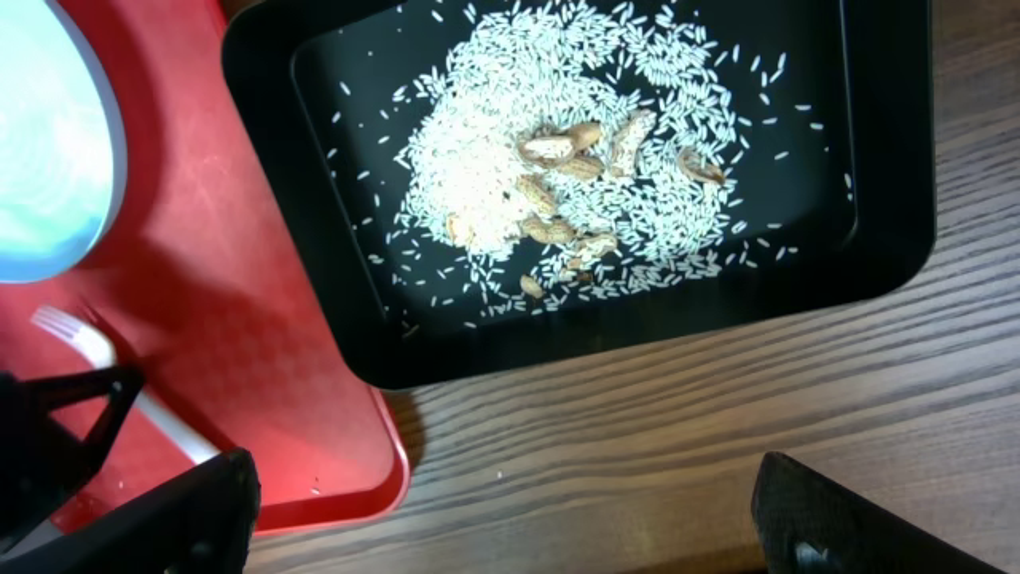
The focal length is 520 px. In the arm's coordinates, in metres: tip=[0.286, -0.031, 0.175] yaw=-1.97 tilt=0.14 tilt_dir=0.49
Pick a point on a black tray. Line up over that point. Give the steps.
Black tray: at (858, 45)
Spot straight below the gripper: (547, 239)
Gap right in the image ≈ 0.128 m
Gap up in the image ≈ 0.089 m
Image right, in the arm's axes = (cos(yaw), sin(yaw)) = (cos(-1.97), sin(-1.97)) = (-0.389, -0.921)
Image up, in the arm's axes = (-sin(yaw), cos(yaw)) = (0.921, -0.389)
Move = gap right × image right + gap up × image up = 0.128 × (-0.389, -0.921) + 0.089 × (0.921, -0.389) = (0.032, -0.153) m
Target = tip + move = (0.286, -0.031) + (0.032, -0.153) = (0.318, -0.184) m
Distance to move = √(0.032² + (-0.153)²) = 0.156 m
Lined up to begin with (within 0.02 m)? 0.156 ≥ 0.02, so no
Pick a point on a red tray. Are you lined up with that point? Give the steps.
Red tray: at (193, 287)
Spot straight below the gripper: (547, 239)
Gap right in the image ≈ -0.210 m
Gap up in the image ≈ -0.039 m
Image right, in the arm's axes = (cos(yaw), sin(yaw)) = (cos(-1.97), sin(-1.97)) = (-0.389, -0.921)
Image up, in the arm's axes = (-sin(yaw), cos(yaw)) = (0.921, -0.389)
Move = gap right × image right + gap up × image up = -0.210 × (-0.389, -0.921) + (-0.039) × (0.921, -0.389) = (0.046, 0.209) m
Target = tip + move = (0.286, -0.031) + (0.046, 0.209) = (0.332, 0.178) m
Distance to move = √(0.046² + 0.209²) = 0.214 m
Lined up (within 0.02 m)? 0.214 ≥ 0.02, so no
